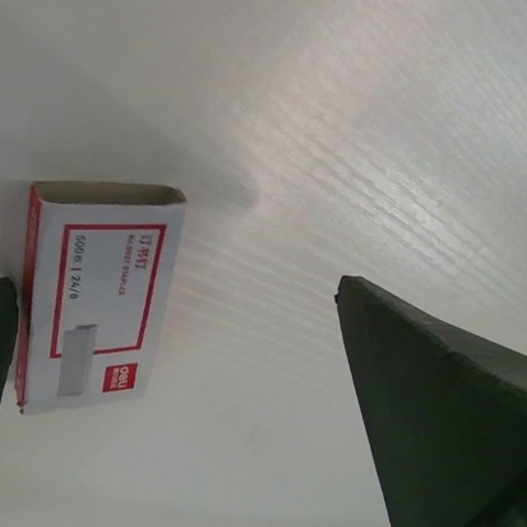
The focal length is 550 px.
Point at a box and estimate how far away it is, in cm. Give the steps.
Pixel: (102, 230)
Edges: (23, 293), (164, 305)
Apparent size = √((164 − 23)² + (305 − 293)²) = 142 px
Physical size ≈ 3.9 cm
Depth = focal length × physical size ÷ apparent size = 550 × 3.9 ÷ 142 = 15.1 cm
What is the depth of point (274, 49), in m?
0.143
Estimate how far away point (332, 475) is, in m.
0.256
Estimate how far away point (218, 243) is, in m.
0.168
